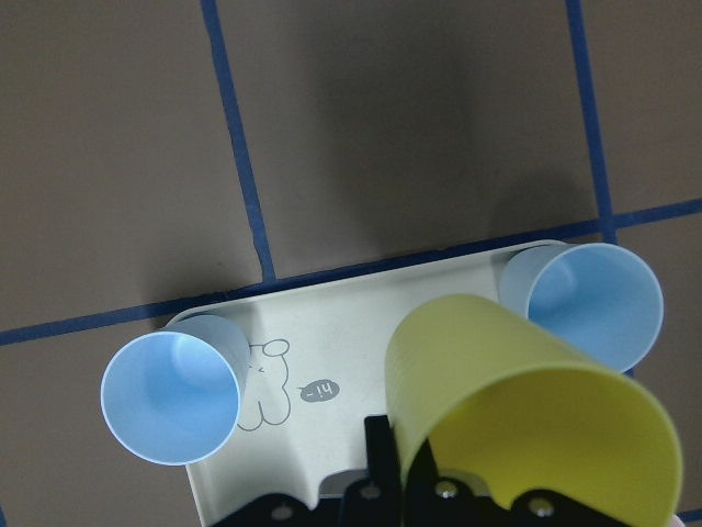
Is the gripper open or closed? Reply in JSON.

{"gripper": "closed"}

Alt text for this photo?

A black gripper holds a yellow cup over a white tray, with two light blue cups nearby.

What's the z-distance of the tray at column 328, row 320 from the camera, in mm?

354 mm

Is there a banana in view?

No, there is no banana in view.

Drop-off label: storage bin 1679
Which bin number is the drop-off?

Bin 1679

